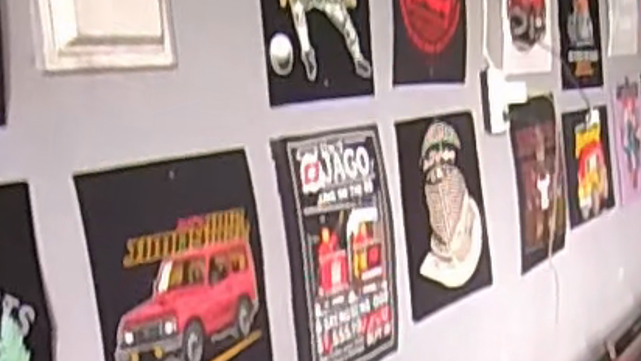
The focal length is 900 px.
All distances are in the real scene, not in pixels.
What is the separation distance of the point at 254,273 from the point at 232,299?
0.207 ft

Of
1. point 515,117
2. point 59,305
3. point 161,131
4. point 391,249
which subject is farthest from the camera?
point 515,117

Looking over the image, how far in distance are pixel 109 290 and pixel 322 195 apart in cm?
47.9

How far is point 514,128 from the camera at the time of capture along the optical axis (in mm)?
2279

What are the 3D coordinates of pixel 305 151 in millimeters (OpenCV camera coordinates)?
(-24, -48, 1496)

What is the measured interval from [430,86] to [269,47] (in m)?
0.556

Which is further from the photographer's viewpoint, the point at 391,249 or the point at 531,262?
the point at 531,262

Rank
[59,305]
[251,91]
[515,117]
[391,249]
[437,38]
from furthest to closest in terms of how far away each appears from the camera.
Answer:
[515,117]
[437,38]
[391,249]
[251,91]
[59,305]

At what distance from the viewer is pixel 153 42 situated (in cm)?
119.9

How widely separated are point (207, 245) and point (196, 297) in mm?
75

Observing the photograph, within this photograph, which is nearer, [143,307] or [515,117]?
[143,307]

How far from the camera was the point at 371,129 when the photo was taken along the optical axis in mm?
1676

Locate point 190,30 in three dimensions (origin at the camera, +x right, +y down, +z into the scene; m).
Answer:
(-0.179, -0.209, 1.269)

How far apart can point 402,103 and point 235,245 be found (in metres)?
0.579

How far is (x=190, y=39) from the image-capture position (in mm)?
1266

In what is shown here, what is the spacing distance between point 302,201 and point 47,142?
0.501m

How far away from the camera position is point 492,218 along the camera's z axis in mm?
2137

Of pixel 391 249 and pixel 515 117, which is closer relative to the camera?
pixel 391 249

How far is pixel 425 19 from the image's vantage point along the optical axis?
1834 millimetres

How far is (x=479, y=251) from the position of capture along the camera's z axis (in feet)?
6.809

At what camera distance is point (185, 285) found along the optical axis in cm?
123.4

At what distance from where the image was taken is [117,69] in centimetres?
115.6

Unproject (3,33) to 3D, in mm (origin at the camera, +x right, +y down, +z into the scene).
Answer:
(-345, -161, 1019)
